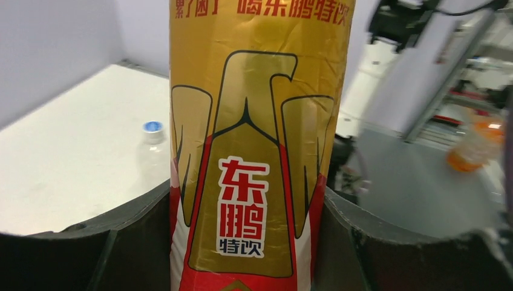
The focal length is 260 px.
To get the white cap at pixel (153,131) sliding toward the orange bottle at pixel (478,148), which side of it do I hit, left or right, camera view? left
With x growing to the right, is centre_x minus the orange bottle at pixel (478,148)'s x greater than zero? no
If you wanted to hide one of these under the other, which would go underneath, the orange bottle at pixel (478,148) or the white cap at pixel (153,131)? the white cap
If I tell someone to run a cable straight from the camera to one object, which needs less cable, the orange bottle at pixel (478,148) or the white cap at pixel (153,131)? the white cap
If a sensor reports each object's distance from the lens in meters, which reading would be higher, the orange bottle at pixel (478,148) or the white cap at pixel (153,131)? the orange bottle
